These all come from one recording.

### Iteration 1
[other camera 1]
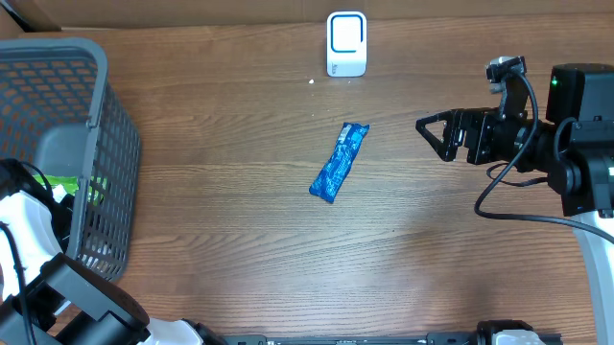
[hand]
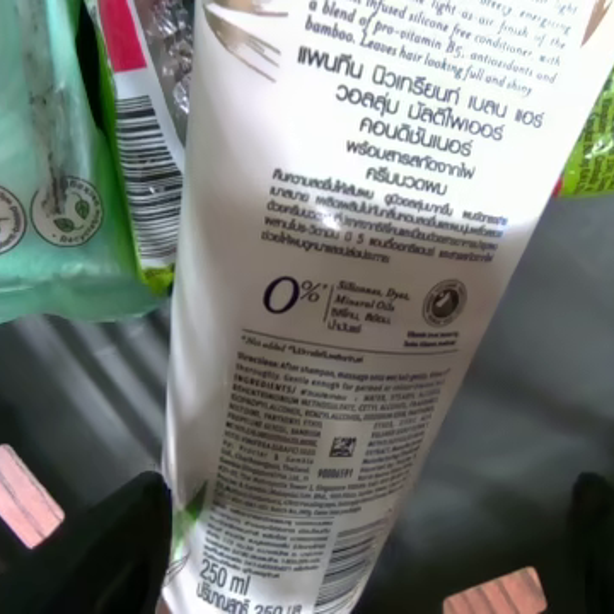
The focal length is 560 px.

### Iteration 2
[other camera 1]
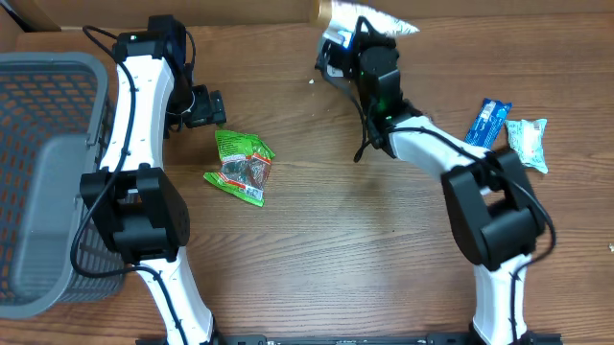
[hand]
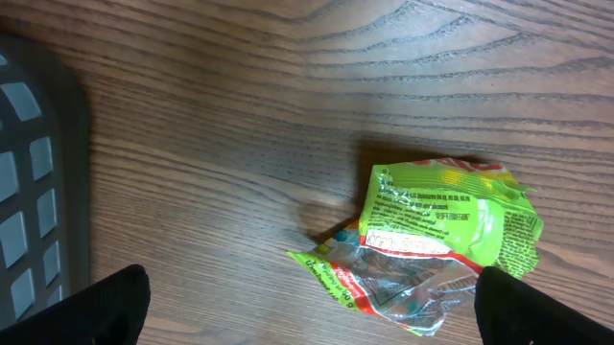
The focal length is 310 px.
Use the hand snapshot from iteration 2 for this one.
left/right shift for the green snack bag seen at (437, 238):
0.071 m right
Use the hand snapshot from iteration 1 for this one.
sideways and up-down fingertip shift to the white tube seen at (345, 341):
0.002 m left; 0.029 m up
